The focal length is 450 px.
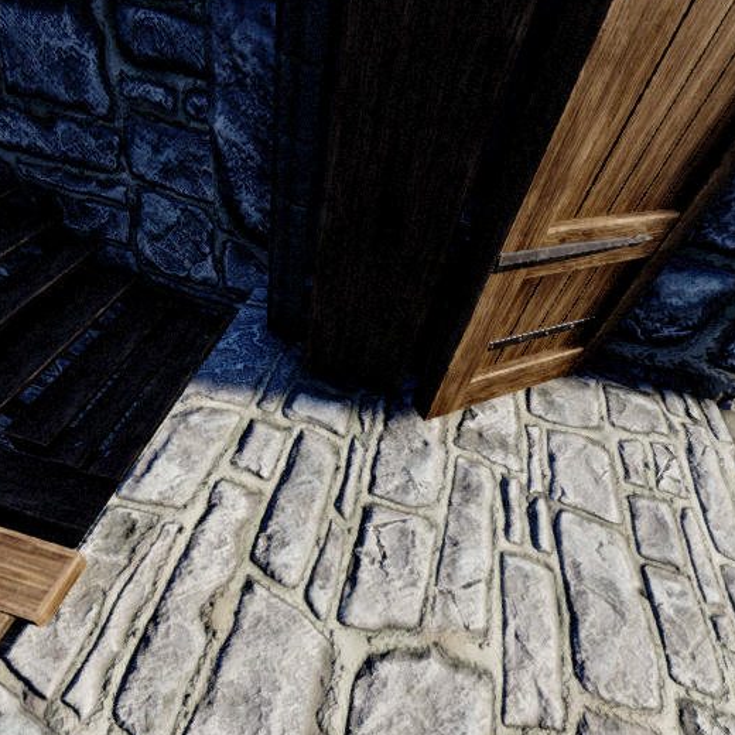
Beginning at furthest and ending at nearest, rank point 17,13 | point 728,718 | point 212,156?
point 17,13 → point 212,156 → point 728,718

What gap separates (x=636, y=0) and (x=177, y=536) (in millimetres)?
1492

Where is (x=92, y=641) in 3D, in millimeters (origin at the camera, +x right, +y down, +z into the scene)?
(-615, 610, 999)

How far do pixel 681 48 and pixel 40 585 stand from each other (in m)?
1.79

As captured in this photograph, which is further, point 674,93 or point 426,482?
point 426,482

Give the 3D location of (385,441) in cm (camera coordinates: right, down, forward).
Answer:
(6, 25, 151)

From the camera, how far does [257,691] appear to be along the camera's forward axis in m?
0.99

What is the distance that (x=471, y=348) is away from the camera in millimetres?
1357

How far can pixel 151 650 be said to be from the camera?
1.01 meters

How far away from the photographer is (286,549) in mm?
1210

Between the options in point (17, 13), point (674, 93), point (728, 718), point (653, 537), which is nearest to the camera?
point (674, 93)

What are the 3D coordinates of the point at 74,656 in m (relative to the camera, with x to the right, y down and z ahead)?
(-0.64, 0.63, 0.97)

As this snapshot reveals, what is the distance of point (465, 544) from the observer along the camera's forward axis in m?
1.30

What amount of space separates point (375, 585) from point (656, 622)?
0.77 meters

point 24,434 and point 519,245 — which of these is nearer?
point 519,245

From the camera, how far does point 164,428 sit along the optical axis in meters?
1.40

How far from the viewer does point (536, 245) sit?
114 centimetres

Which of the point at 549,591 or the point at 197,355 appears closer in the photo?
the point at 549,591

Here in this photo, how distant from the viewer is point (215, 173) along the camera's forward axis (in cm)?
175

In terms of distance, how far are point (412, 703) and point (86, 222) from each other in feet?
14.6

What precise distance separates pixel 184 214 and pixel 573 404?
3.35 m

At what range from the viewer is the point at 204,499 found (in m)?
1.27

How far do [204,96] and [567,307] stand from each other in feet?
9.41
